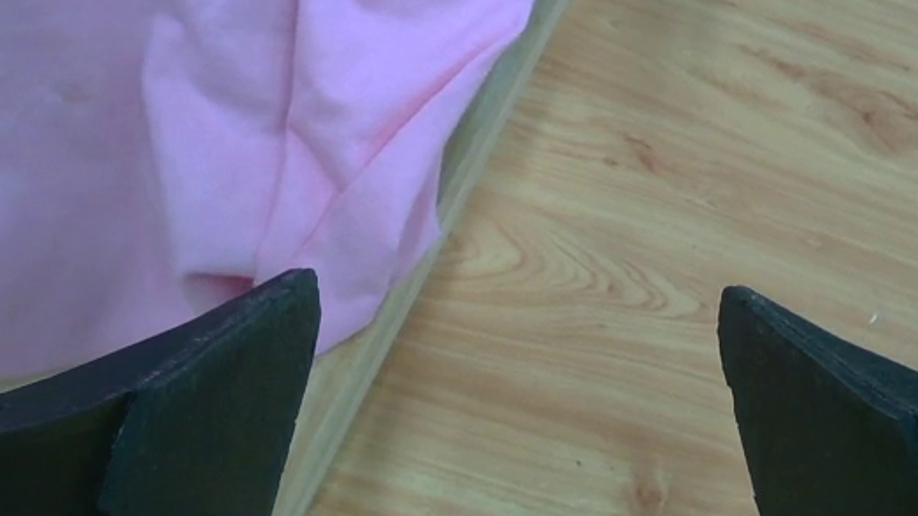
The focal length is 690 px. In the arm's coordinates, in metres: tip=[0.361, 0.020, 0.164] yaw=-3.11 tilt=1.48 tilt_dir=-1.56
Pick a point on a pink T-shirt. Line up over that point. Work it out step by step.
Pink T-shirt: at (237, 0)
Going straight down, the gripper lands at: (448, 467)
Gap right in the image ≈ -0.085 m
Gap up in the image ≈ 0.098 m
Image right, in the arm's axes = (cos(yaw), sin(yaw)) = (cos(-3.11), sin(-3.11)) = (-1.000, -0.032)
Image up, in the arm's axes = (-sin(yaw), cos(yaw)) = (0.032, -1.000)
Move = gap right × image right + gap up × image up = -0.085 × (-1.000, -0.032) + 0.098 × (0.032, -1.000) = (0.088, -0.095) m
Goal = tip + move = (0.361, 0.020) + (0.088, -0.095) = (0.449, -0.075) m
Length of the move = √(0.088² + (-0.095)²) = 0.129 m
Lined up before moving (within 0.02 m)? 0.129 ≥ 0.02, so no
